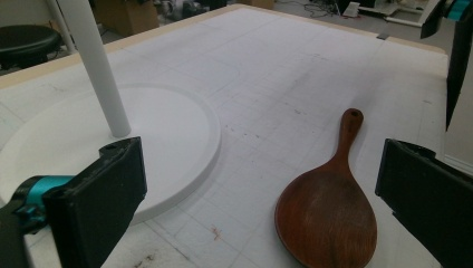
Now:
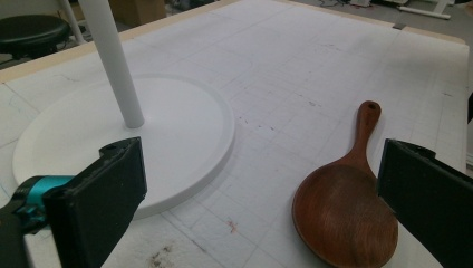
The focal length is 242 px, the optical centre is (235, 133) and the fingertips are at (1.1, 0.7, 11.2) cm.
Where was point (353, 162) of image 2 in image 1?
[335, 168]
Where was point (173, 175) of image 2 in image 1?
[158, 184]
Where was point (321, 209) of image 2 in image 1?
[304, 215]
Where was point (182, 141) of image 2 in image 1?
[168, 149]
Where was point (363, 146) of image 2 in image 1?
[345, 153]
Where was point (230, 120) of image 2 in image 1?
[216, 128]
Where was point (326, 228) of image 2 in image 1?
[308, 233]
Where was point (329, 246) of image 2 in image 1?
[310, 251]
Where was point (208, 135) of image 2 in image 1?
[193, 143]
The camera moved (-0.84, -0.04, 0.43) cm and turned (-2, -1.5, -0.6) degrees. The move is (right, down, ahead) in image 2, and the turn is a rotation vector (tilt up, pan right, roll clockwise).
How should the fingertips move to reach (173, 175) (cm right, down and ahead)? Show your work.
In image 1: (158, 184)
Lens distortion: small
With the camera's turn undone = (158, 184) rotated by (2, 1.5, 0.6) degrees = (165, 174)
Shift in x = 165 - 173 = -8 px, too small to triangulate
Estimated depth: about 20.0 cm
Right of the camera = (x - centre x) * depth / focal length = (173 - 235) * 20.0 / 242 = -5.1 cm
Down from the camera = (y - centre y) * depth / focal length = (175 - 133) * 20.0 / 242 = 3.5 cm
Offset = (right, down, depth) - fingertips = (-5.1, 3.5, 20.0) - (1.1, 0.7, 11.2) = (-6.2, 2.8, 8.8) cm
Between the fingers? no
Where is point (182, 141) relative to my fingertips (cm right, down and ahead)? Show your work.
In image 1: (168, 149)
Lens distortion: small
With the camera's turn undone = (168, 149) rotated by (2, 1.5, 0.6) degrees = (175, 140)
Shift in x = 175 - 182 = -7 px, too small to triangulate
Estimated depth: about 23.2 cm
Right of the camera = (x - centre x) * depth / focal length = (182 - 235) * 23.2 / 242 = -5.1 cm
Down from the camera = (y - centre y) * depth / focal length = (141 - 133) * 23.2 / 242 = 0.8 cm
Offset = (right, down, depth) - fingertips = (-5.1, 0.8, 23.2) - (1.1, 0.7, 11.2) = (-6.2, 0.1, 12.0) cm
Between the fingers? no
